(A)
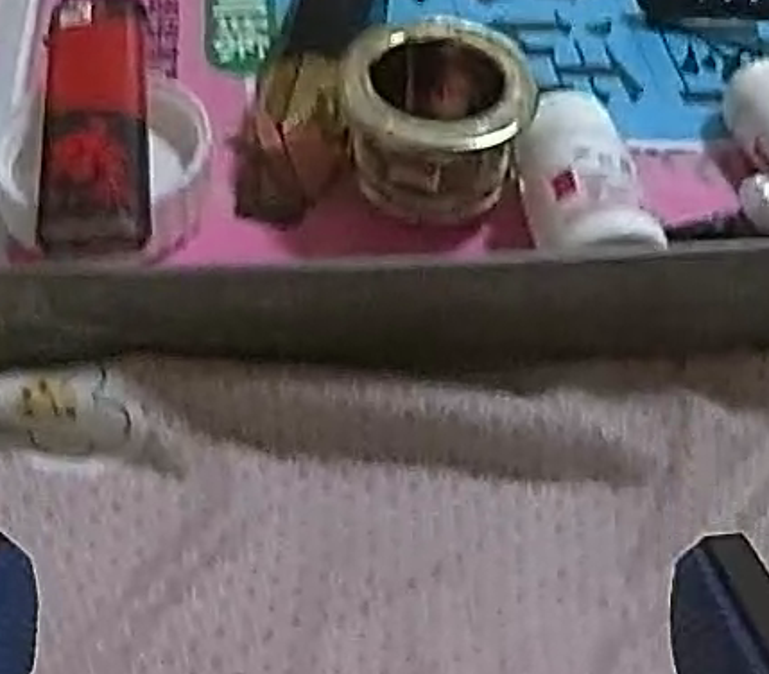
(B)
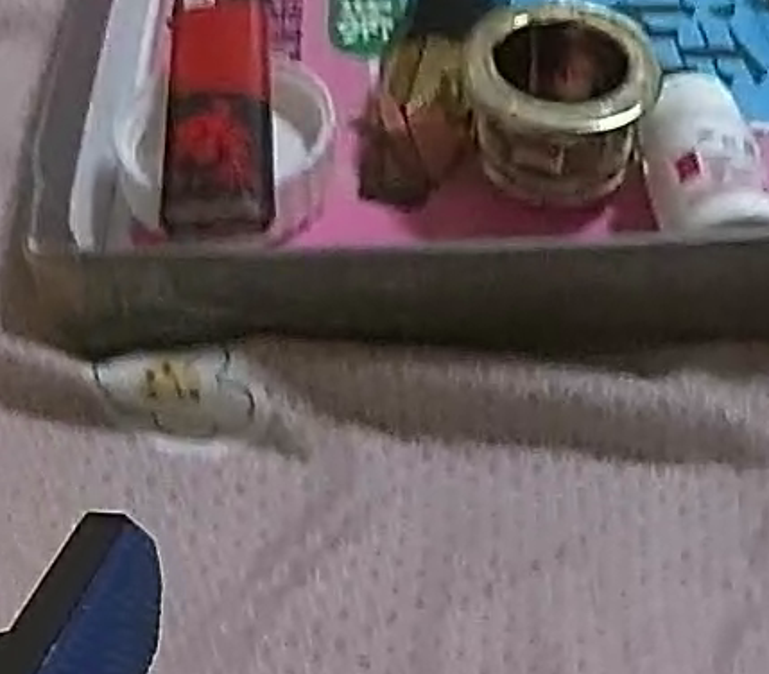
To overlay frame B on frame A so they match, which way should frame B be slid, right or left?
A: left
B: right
A
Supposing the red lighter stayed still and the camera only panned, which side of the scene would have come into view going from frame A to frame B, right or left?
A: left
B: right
A
